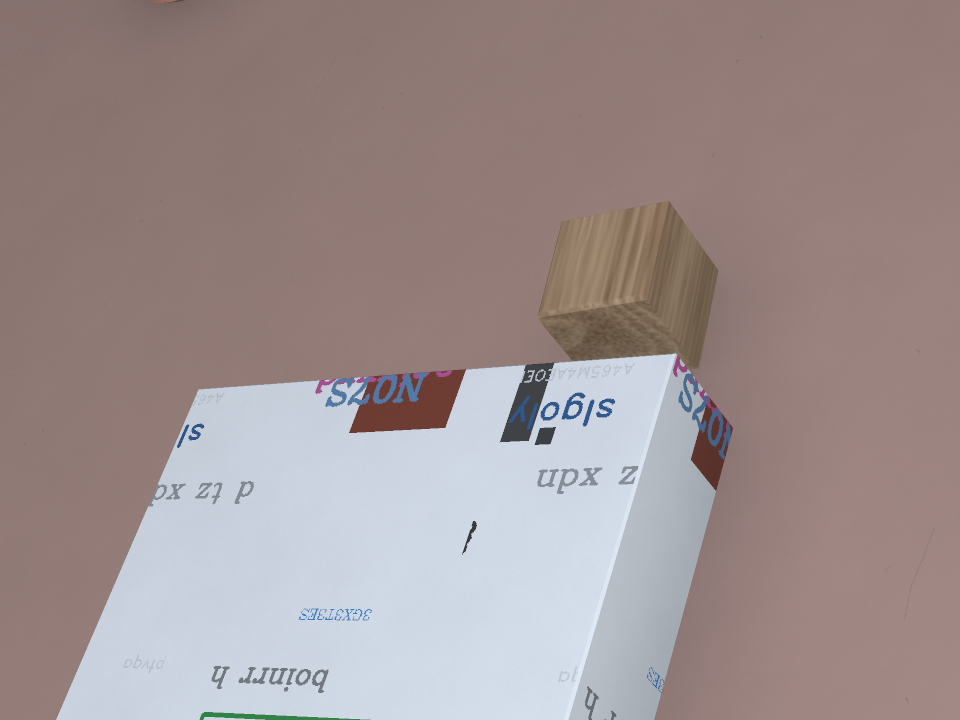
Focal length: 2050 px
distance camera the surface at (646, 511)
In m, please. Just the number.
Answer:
0.552
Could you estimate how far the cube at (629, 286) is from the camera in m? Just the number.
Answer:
0.598
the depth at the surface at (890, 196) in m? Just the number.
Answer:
0.618
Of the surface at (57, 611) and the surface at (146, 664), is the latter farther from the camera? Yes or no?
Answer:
no
